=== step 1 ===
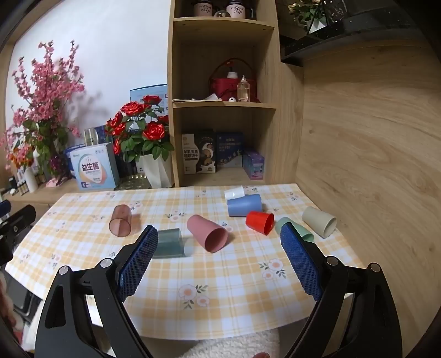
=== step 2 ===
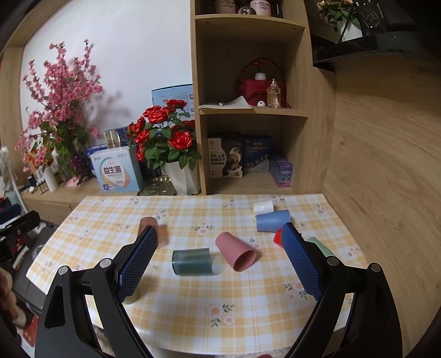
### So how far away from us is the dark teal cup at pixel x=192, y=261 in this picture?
Roughly 36.8 cm

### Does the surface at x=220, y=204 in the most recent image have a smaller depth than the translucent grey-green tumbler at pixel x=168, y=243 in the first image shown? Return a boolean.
False

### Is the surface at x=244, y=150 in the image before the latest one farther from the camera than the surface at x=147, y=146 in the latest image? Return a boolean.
True

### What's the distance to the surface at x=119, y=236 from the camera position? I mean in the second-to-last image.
Roughly 43.7 cm

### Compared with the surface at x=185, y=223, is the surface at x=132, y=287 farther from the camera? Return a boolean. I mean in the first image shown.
False

